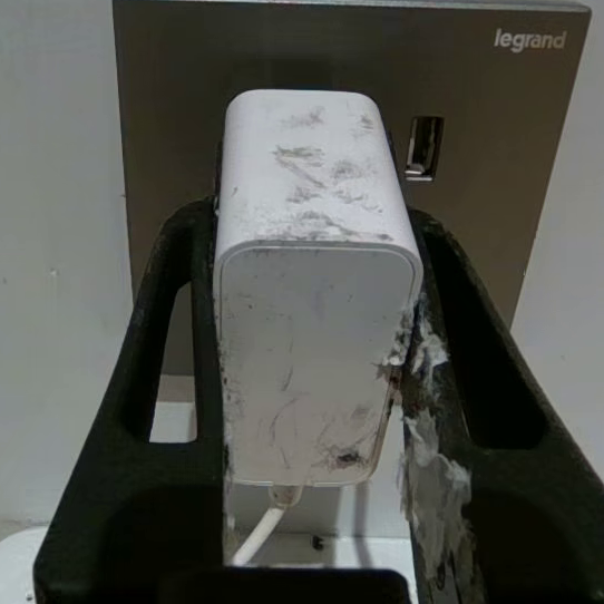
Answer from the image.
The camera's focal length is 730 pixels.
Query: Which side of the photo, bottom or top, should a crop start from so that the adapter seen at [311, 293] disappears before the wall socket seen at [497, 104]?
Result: Bottom.
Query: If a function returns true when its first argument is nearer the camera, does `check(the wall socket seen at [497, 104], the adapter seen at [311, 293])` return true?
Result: No.
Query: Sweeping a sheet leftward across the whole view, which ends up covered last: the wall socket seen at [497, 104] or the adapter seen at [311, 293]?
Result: The adapter.
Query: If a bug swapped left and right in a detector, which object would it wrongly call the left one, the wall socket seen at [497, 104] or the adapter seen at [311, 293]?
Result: The wall socket.
